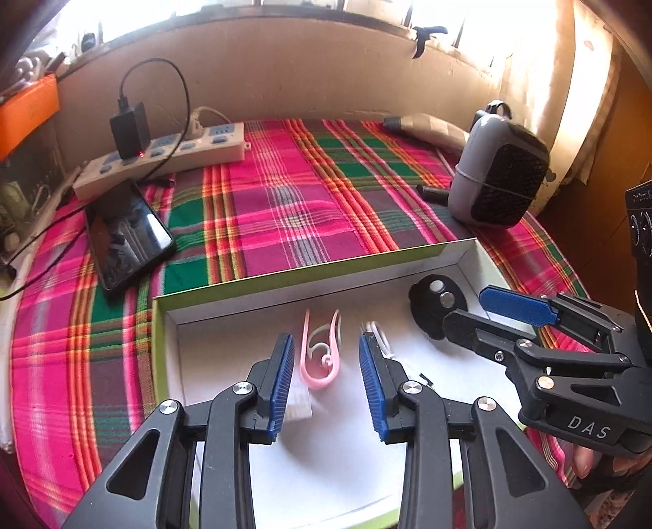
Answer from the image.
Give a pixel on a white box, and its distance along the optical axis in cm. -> column 171, row 326, 13.3 cm
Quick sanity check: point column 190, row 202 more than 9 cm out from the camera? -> Yes.
